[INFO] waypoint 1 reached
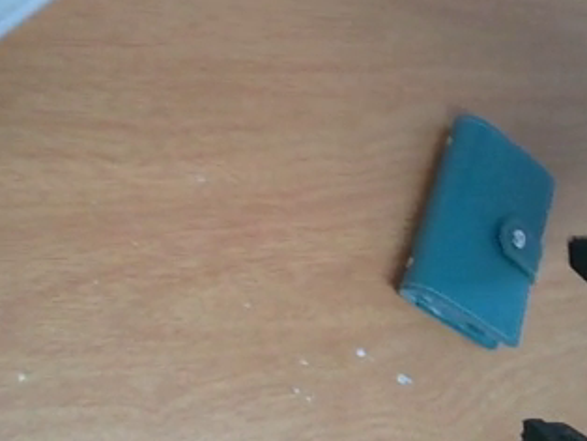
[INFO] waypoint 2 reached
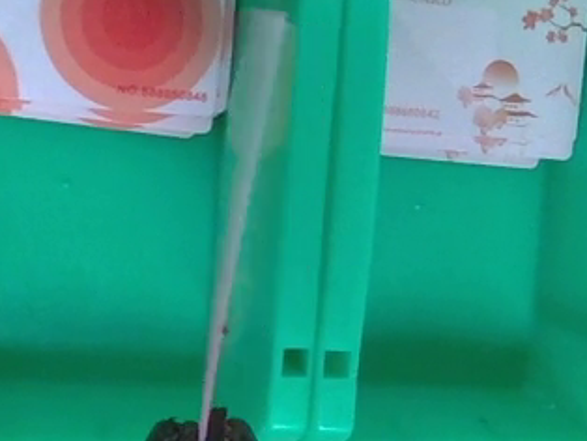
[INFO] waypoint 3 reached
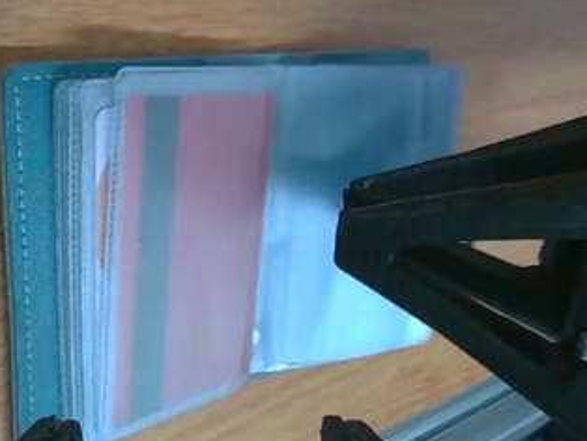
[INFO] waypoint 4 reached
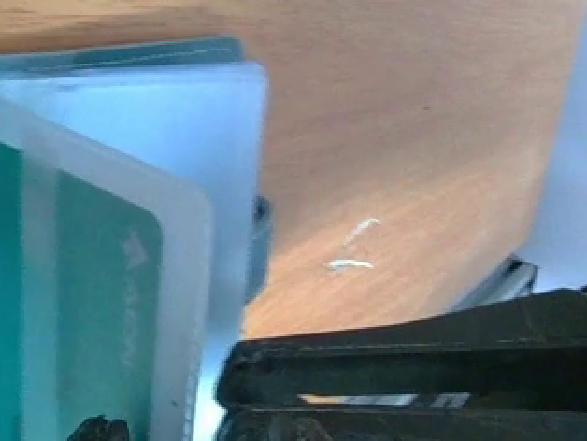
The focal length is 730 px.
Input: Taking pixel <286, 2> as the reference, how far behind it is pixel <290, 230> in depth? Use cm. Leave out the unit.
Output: 4.2
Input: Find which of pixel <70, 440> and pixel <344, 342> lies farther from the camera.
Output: pixel <344, 342>
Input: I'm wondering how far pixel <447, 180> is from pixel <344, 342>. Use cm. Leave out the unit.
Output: 25.3
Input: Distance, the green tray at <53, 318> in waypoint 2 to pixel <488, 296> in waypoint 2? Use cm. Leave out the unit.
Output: 15.3
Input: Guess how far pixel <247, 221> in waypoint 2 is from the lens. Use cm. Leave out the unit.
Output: 19.8
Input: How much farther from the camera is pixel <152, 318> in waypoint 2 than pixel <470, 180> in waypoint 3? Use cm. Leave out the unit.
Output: 3.4
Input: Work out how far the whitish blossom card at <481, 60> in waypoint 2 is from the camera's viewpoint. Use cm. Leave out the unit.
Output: 24.5
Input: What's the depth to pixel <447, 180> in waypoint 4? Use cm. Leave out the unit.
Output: 38.3
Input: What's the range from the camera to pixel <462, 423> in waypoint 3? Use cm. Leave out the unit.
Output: 37.5
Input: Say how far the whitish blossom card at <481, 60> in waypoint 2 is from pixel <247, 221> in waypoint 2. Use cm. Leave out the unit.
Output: 10.1
